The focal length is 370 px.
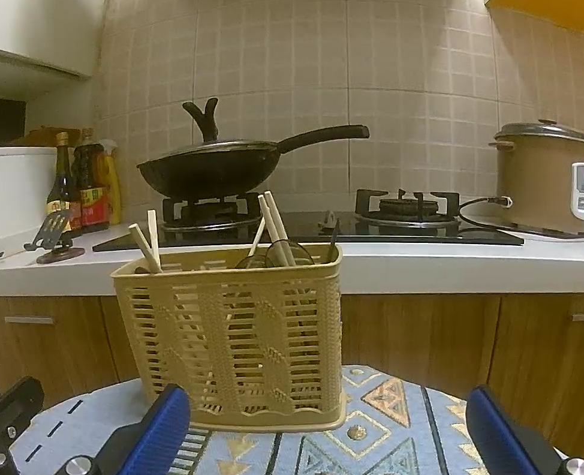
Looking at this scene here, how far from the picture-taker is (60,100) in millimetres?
1032

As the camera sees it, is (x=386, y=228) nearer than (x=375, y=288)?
No

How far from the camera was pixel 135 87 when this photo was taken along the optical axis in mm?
1030

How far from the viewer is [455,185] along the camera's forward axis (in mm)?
984

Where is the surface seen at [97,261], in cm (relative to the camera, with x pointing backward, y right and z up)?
(-49.1, -28.7, -2.6)

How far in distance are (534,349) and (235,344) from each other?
459mm

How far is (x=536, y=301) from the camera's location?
1.448 ft

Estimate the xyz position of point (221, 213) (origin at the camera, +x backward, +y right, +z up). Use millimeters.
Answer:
(-755, -145, 51)

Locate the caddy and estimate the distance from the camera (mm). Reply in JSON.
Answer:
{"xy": [231, 336], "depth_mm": 269}

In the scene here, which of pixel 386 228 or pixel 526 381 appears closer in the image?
pixel 526 381

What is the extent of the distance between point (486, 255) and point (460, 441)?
266 mm

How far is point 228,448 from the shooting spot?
26.4cm

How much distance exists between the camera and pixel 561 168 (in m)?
0.611

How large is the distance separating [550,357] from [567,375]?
63 mm

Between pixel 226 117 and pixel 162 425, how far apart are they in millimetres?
1027

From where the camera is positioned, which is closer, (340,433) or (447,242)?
(340,433)

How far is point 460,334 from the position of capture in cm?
46.4

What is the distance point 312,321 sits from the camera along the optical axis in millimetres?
261
